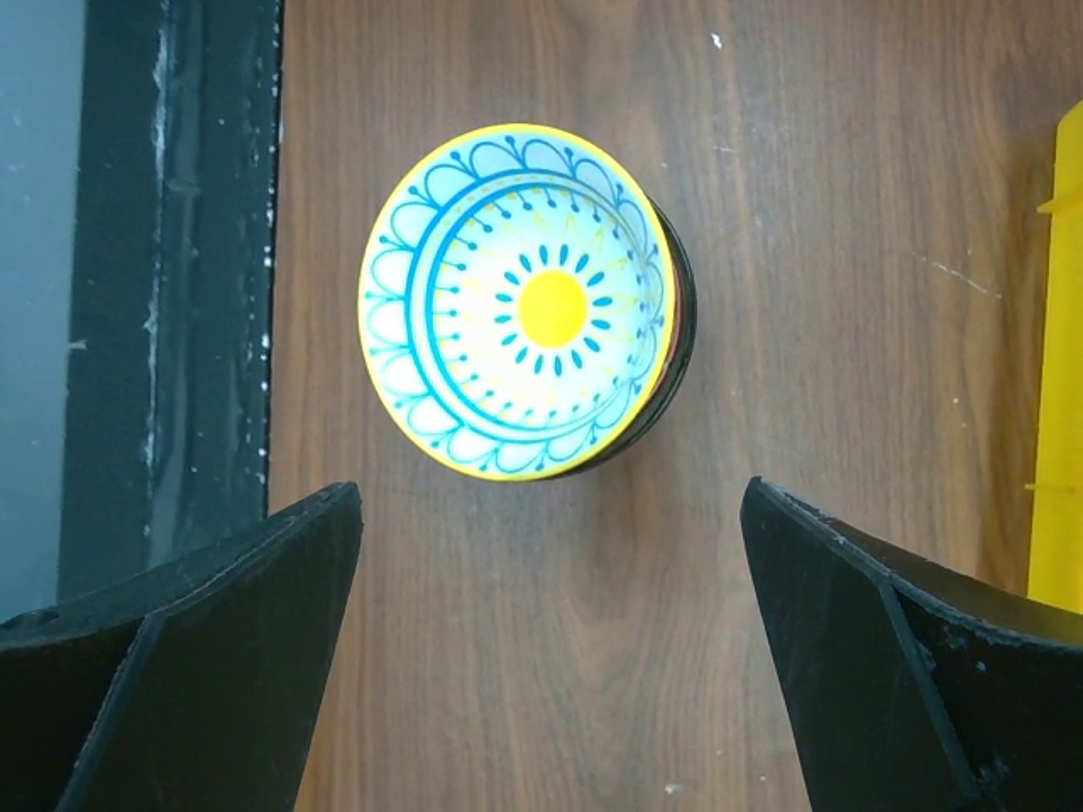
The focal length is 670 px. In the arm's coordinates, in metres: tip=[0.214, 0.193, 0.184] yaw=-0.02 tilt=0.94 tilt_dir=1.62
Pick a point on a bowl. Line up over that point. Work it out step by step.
Bowl: at (516, 291)
Where the gripper would land: (582, 478)
Gap right in the image ≈ -0.027 m
Gap up in the image ≈ 0.076 m
Image right, in the arm's axes = (cos(yaw), sin(yaw)) = (cos(-0.02), sin(-0.02)) = (1.000, -0.020)
Image up, in the arm's axes = (-sin(yaw), cos(yaw)) = (0.020, 1.000)
Move = gap right × image right + gap up × image up = -0.027 × (1.000, -0.020) + 0.076 × (0.020, 1.000) = (-0.025, 0.077) m
Goal = tip + move = (0.214, 0.193) + (-0.025, 0.077) = (0.189, 0.270) m
Length of the move = √((-0.025)² + 0.077²) = 0.081 m
Lined up before the move (within 0.02 m)? 0.081 ≥ 0.02, so no
